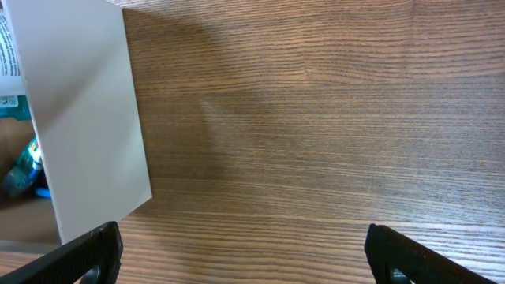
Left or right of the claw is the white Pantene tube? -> To grasp the white Pantene tube, the jaws have to slide left.
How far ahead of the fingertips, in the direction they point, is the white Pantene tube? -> The gripper's remaining advance to be level with the white Pantene tube is 3.5 inches.
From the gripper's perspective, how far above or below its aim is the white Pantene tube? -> In the tool frame, the white Pantene tube's up/down displacement from the approach line is 1.3 inches up.
